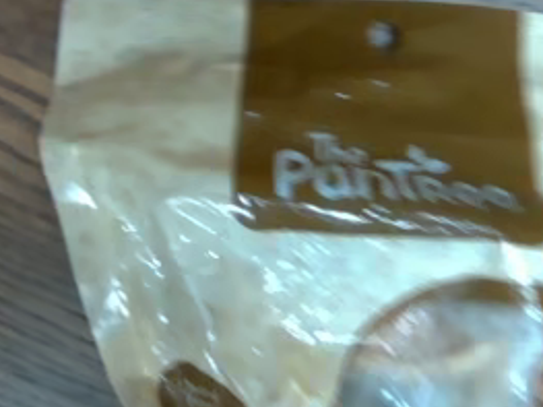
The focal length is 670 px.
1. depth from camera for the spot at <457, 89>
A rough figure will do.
~16 centimetres
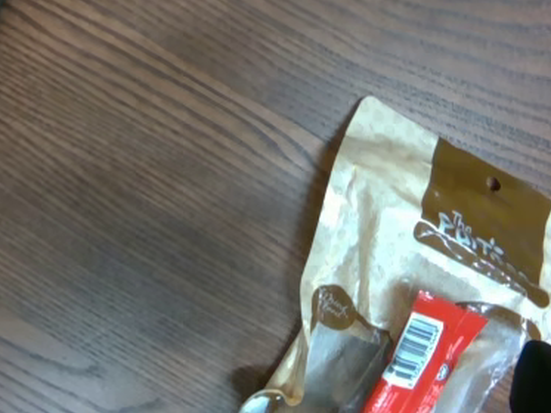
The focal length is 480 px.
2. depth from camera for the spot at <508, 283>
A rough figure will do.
~22 centimetres
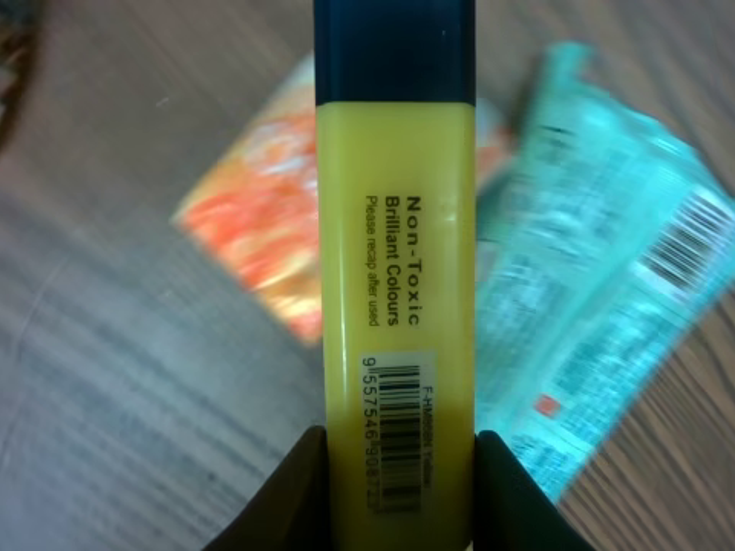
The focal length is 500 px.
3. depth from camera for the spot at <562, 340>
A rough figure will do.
~13 centimetres
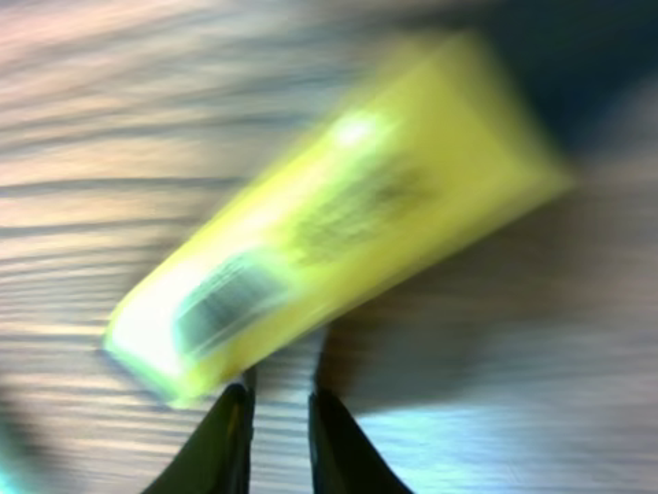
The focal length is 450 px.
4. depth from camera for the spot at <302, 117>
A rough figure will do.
~8 centimetres
